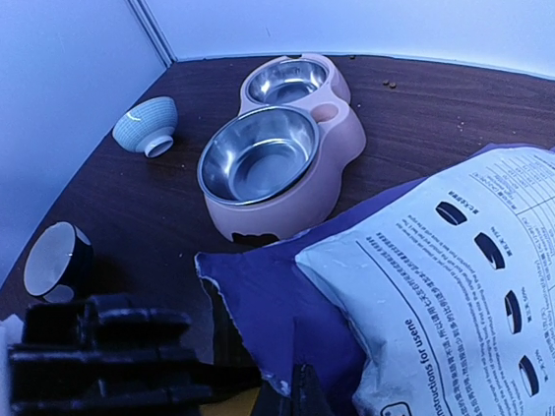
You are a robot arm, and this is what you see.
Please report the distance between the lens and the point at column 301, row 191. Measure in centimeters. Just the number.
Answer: 32.0
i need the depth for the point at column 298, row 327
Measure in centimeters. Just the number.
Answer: 10.1
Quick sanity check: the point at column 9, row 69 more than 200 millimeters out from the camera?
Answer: yes
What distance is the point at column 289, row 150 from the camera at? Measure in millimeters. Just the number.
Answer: 384
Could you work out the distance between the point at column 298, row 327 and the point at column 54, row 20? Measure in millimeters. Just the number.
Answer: 733
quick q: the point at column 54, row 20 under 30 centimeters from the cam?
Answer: no
